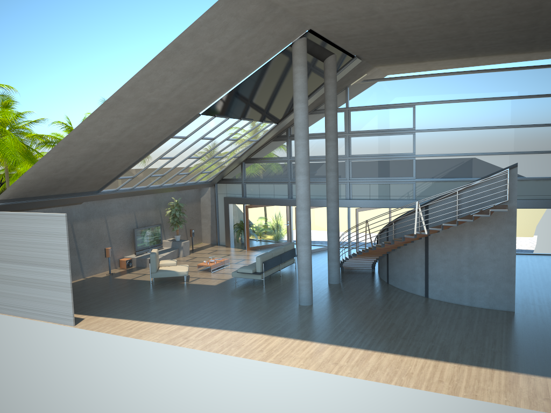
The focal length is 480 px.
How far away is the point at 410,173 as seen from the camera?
17.4 metres

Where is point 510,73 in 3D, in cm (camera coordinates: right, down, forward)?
(794, -447, 1608)

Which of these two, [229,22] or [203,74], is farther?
[203,74]

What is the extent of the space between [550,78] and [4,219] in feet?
56.0

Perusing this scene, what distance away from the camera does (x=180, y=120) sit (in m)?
13.3

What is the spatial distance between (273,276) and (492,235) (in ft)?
23.0

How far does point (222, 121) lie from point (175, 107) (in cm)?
266

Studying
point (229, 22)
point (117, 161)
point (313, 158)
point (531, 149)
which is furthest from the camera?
point (313, 158)

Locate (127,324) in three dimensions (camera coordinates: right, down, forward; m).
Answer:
(-3.63, 2.88, 11.68)

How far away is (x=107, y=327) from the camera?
11.5 metres

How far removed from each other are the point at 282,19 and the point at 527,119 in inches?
393

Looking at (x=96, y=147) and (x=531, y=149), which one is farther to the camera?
(x=531, y=149)

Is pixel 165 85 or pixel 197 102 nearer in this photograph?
pixel 165 85

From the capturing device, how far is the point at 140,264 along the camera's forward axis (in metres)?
18.0

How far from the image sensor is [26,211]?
14.5 m

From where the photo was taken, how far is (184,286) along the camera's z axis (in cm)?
1498

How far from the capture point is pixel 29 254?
12.1 m

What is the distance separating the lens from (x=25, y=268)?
40.0ft

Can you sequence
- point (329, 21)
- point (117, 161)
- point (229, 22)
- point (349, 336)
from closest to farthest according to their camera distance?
point (229, 22) < point (349, 336) < point (329, 21) < point (117, 161)

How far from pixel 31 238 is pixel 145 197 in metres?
7.44

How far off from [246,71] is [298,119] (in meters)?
1.87

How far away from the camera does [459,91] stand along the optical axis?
54.4ft

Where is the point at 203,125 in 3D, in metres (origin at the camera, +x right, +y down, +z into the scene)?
(-2.18, -2.45, 14.36)
